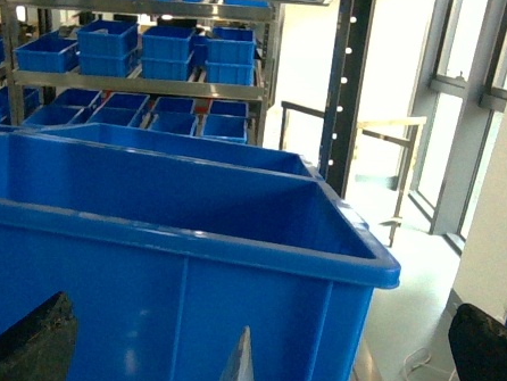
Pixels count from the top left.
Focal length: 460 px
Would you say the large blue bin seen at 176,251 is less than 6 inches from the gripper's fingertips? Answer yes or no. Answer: No.
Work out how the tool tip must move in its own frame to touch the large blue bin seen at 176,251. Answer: 1.7 inches left / 4.3 inches down / 6.6 inches forward.
